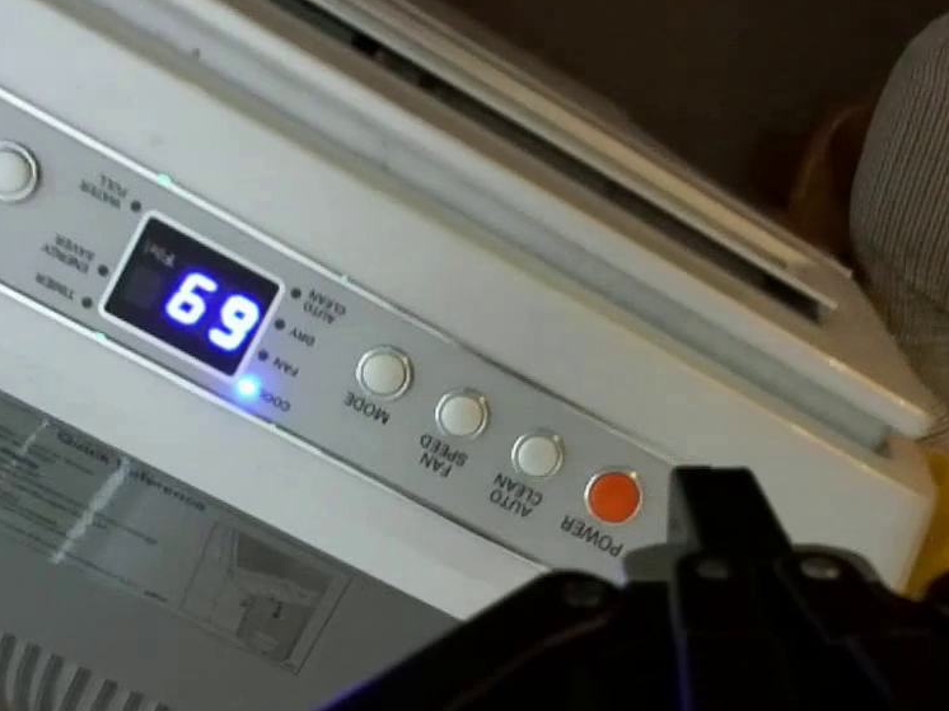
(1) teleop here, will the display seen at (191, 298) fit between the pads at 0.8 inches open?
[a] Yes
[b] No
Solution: b
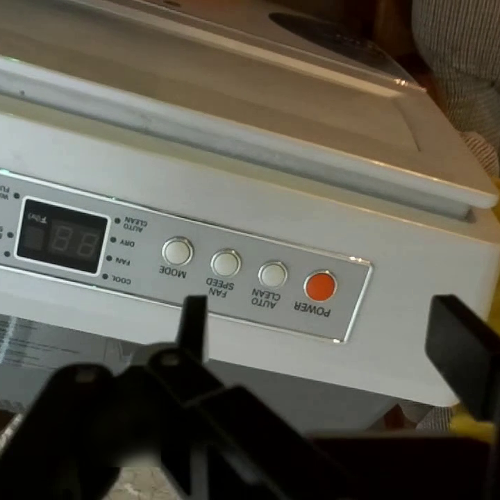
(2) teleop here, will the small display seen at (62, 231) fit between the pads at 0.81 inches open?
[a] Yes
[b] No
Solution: b
